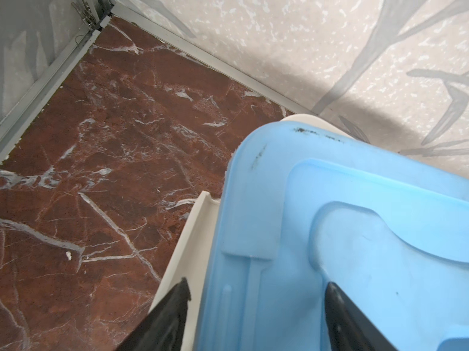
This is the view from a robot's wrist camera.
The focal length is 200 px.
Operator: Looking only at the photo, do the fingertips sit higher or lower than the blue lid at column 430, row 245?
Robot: lower
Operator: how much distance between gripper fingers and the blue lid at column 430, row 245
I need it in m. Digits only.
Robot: 0.125
